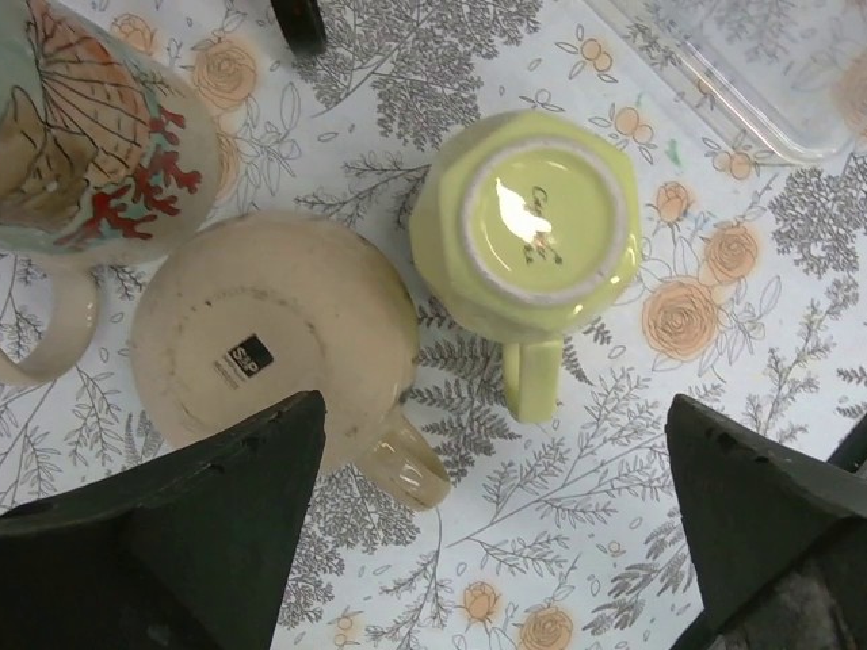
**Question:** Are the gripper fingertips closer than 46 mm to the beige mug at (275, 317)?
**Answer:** No.

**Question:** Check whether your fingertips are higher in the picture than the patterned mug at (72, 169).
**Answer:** No.

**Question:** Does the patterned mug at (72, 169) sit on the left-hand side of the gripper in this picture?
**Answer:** Yes.

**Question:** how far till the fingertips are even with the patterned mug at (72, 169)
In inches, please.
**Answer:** Something like 2.4 in.

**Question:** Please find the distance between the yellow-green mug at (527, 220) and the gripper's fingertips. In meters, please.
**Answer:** It measures 0.054 m.

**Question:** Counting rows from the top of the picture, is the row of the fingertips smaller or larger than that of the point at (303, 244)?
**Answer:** The row number is larger for the fingertips.

